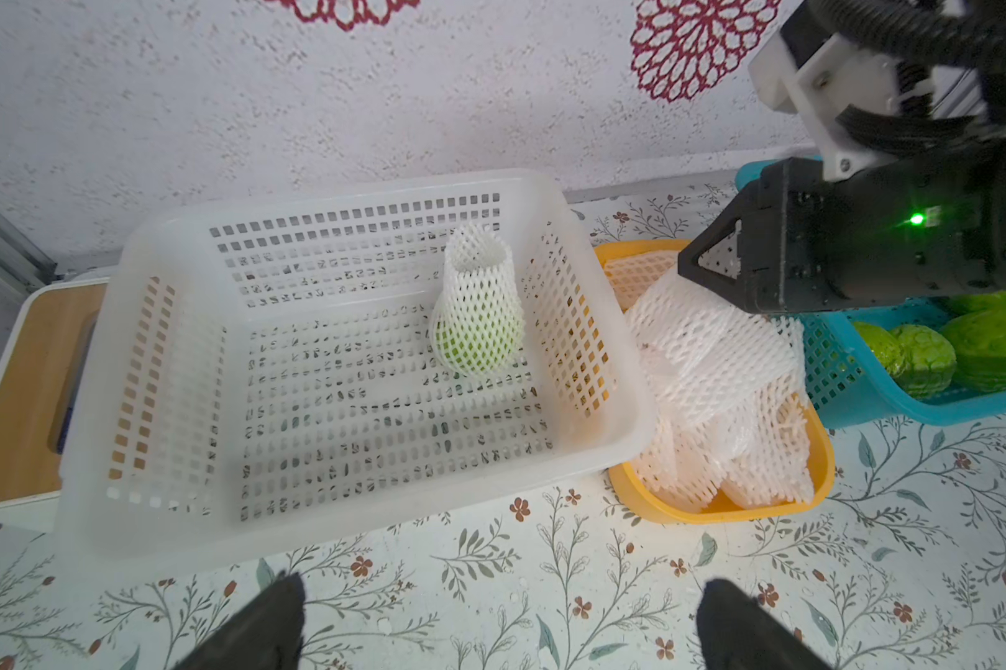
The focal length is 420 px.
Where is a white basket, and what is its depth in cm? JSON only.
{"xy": [272, 423], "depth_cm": 35.6}
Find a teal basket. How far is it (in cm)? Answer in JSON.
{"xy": [852, 387], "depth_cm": 32.8}
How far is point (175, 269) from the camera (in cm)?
33.5
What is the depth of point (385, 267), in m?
0.400
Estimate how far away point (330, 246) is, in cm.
37.6
